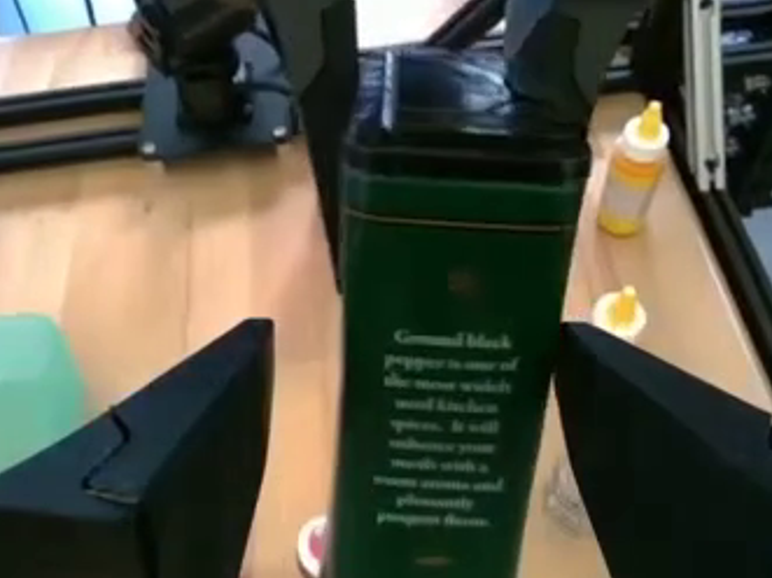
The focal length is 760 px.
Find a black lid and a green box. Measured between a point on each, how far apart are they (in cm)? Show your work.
Black lid: at (441, 124), depth ~ 9.6 cm
Green box: at (467, 168), depth ~ 9.3 cm
Gap in the image plane ~ 0.6 cm
Depth gap = 9.6 - 9.3 = 0.3 cm
Total distance = sqrt(gap in the image plane**2 + depth gap**2) = sqrt(0.6**2 + 0.3**2) = 0.7 cm
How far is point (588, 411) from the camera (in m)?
0.093
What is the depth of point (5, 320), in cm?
47.8
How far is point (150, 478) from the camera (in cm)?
6.1
